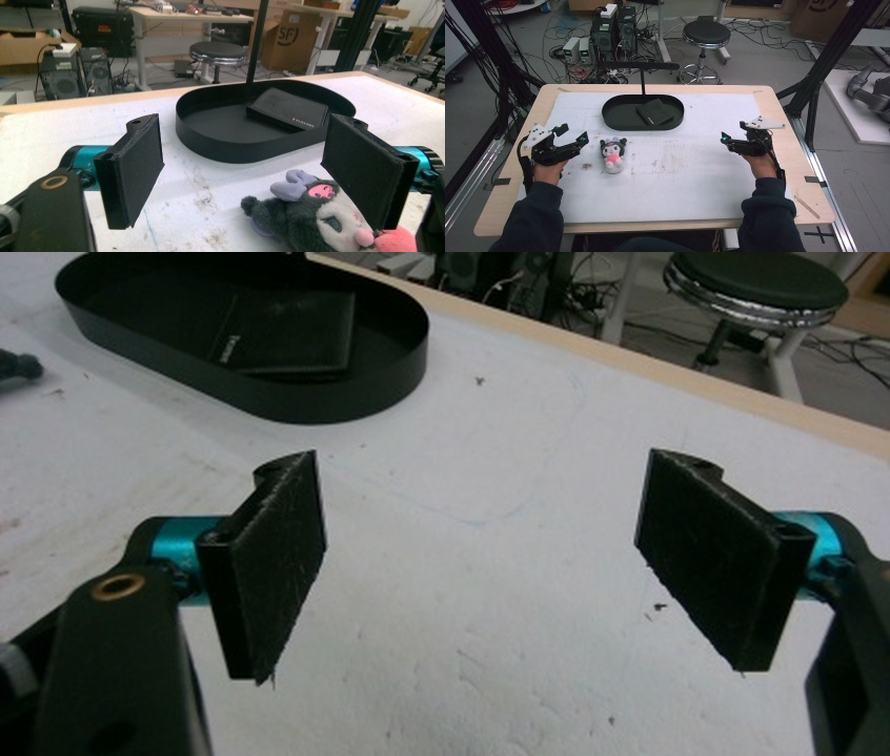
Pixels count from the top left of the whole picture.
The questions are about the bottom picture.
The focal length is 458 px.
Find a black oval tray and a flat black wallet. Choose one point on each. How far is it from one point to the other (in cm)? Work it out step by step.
Black oval tray: pixel (316, 395), depth ≈ 26.9 cm
Flat black wallet: pixel (282, 332), depth ≈ 32.4 cm
Difference across the image ≈ 7.0 cm
Depth difference = 32.4 − 26.9 = 5.5 cm
Distance = √(difference across the image² + depth difference²) = √(7.0² + 5.5²) = 8.9 cm
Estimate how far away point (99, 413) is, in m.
0.280
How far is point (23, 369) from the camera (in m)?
0.286
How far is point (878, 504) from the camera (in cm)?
27.0
